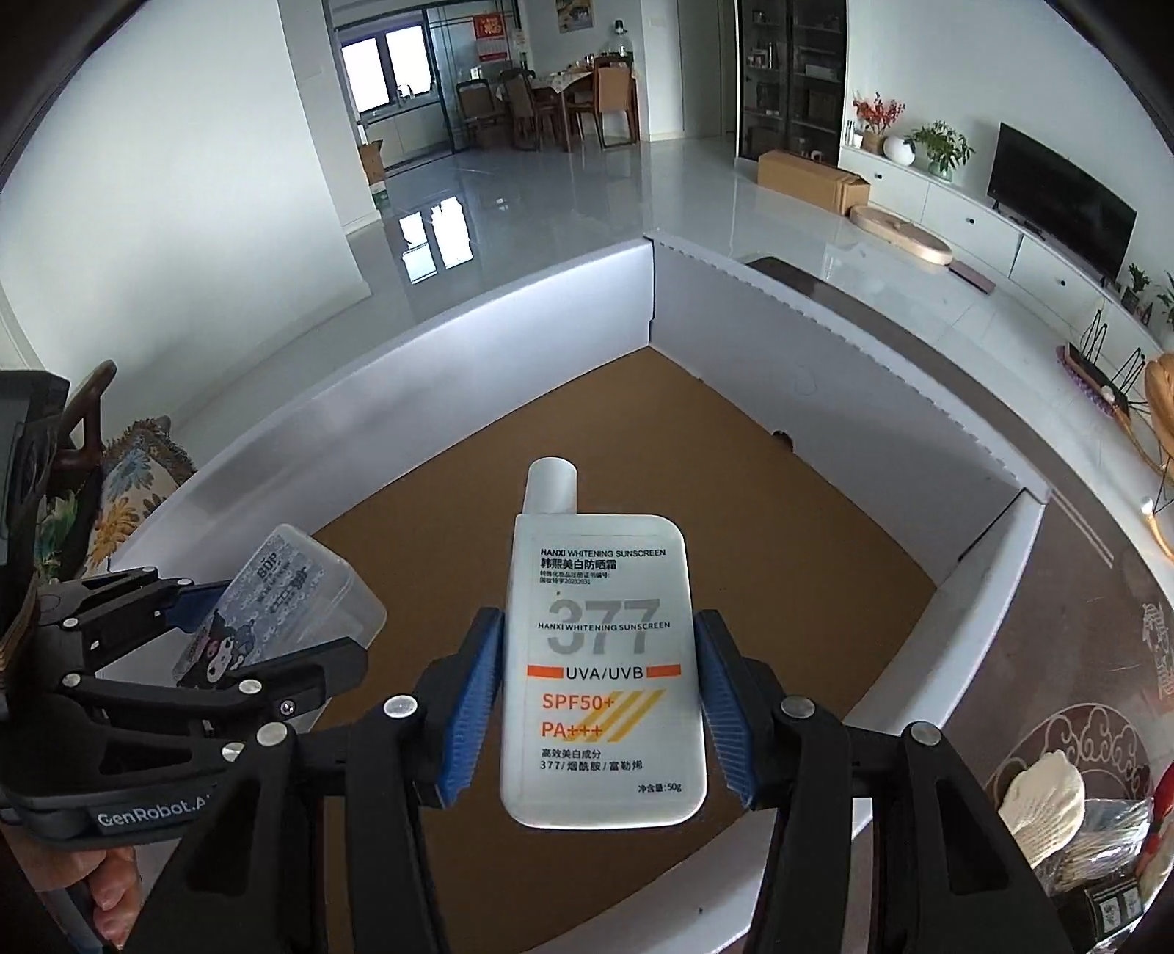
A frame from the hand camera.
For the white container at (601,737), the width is 4.6 cm.
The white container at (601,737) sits 9.2 cm from the camera.
